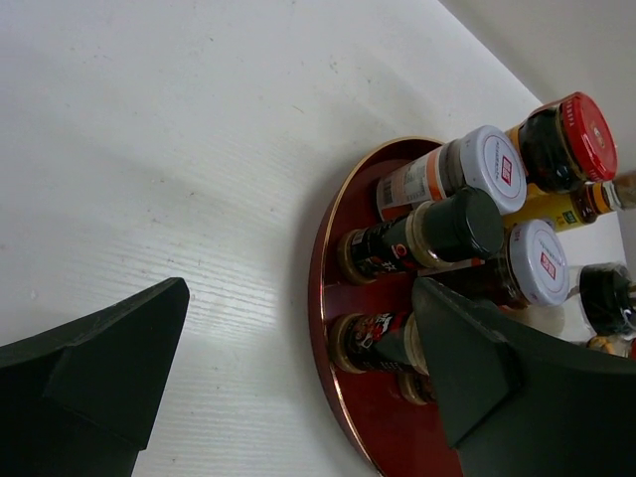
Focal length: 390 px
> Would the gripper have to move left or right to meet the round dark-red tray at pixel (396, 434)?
Right.
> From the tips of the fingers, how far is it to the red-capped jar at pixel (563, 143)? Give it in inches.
8.6 inches.
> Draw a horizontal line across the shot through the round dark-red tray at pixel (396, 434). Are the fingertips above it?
Yes.
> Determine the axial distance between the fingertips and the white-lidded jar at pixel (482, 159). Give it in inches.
4.4 inches.
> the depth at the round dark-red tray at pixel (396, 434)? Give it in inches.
10.8 inches.
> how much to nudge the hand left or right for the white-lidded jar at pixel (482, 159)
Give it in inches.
Right by 4.4 inches.
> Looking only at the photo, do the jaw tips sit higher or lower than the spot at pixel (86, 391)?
Higher.
